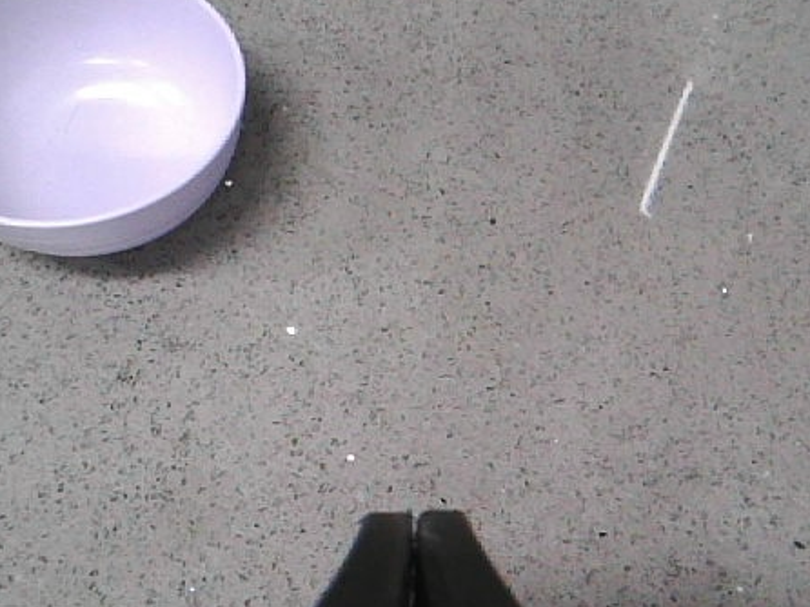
Distance from the claw tips to the bowl is estimated at 34.3cm.
